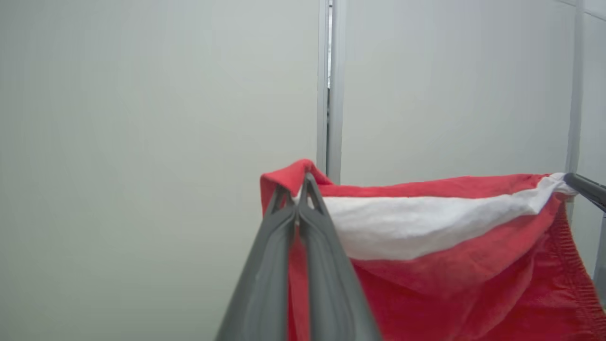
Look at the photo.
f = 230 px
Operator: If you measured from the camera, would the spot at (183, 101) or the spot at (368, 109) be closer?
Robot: Going with the spot at (183, 101).
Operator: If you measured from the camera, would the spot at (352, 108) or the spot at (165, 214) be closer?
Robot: Going with the spot at (165, 214).
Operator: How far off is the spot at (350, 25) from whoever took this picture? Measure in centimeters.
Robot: Around 61 centimetres.
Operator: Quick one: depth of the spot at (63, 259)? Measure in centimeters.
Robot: Somewhere near 50 centimetres.
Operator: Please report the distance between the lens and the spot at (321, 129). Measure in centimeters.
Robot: About 64 centimetres from the camera.
